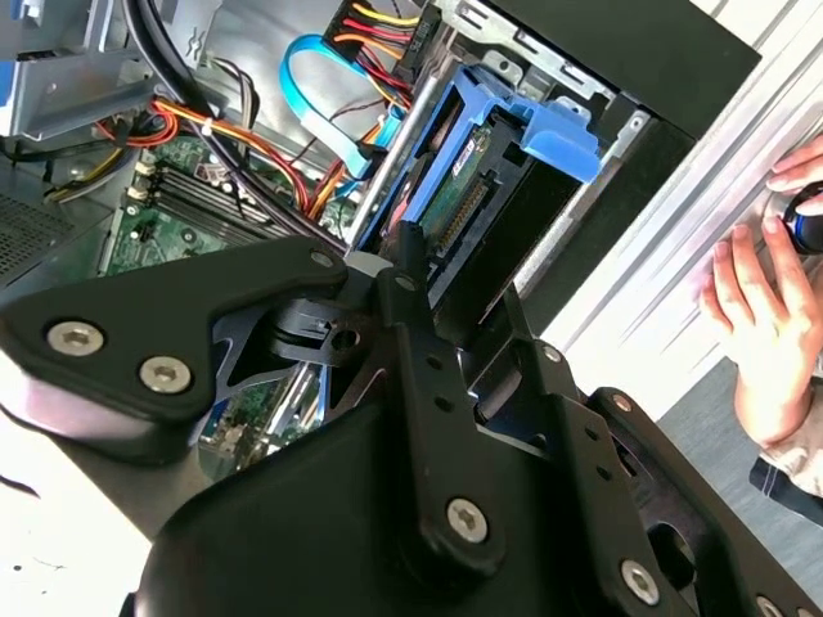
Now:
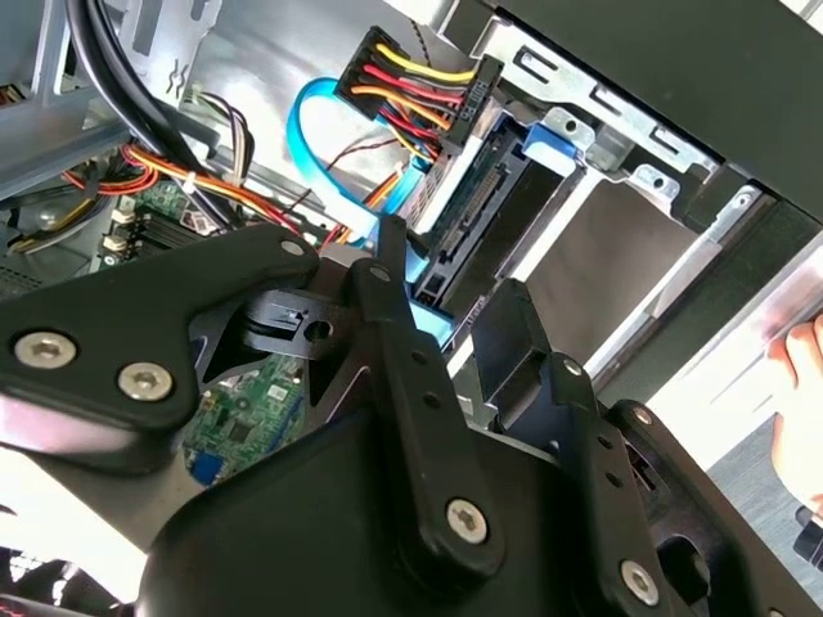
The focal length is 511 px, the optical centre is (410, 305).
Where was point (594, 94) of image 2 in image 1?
[516, 37]
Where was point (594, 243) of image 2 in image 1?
hidden
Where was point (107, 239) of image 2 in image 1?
[130, 189]
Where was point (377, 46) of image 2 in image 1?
[353, 5]
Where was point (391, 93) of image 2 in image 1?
[364, 37]
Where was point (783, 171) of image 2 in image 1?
[661, 97]
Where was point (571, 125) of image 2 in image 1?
[504, 65]
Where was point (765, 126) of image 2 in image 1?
[644, 61]
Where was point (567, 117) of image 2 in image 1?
[500, 58]
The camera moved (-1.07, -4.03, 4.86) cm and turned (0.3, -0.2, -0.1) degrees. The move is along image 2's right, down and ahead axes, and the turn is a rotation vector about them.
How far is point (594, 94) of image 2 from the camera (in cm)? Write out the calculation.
Match in image 1: (516, 37)
Lens distortion: small
Without the rotation = (516, 37) rotated by (-0.3, 0.2, 0.1) degrees = (518, 40)
Shift in x = 518 - 594 = -76 px
Pixels from centre = 518 - 410 = 108 px
Depth = (focal length * move right - pixels from centre * move ahead) / shift = (511 * (-1.07) - 108 * 4.86) / (-76) = (-546.77 - 524.88) / (-76) = -1071.65 / (-76) = 14.1 cm
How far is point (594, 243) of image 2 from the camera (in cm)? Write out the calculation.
Match in image 1: hidden, so can't triangulate
Depth by eye: about 26.4 cm
